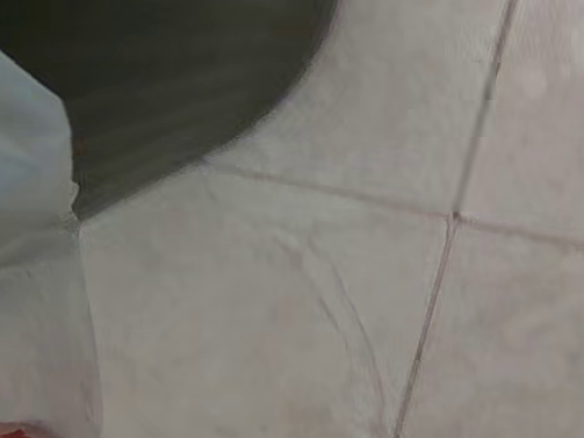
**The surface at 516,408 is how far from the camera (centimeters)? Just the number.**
37.3

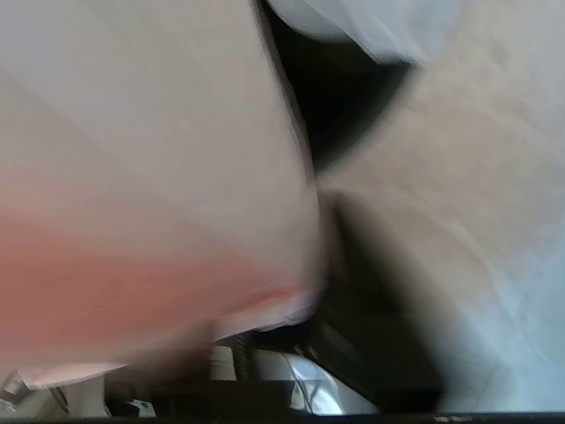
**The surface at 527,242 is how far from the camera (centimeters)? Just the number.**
52.6

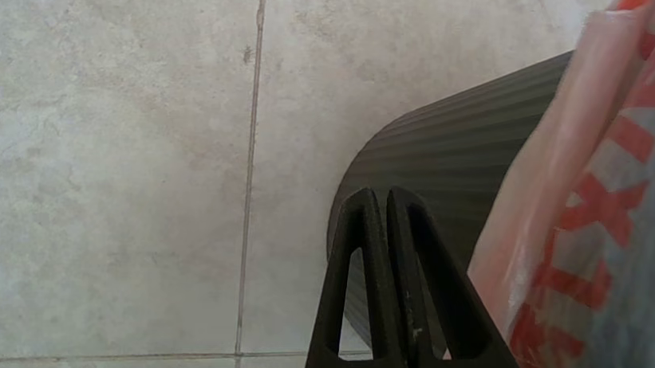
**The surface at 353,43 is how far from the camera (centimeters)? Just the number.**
35.7

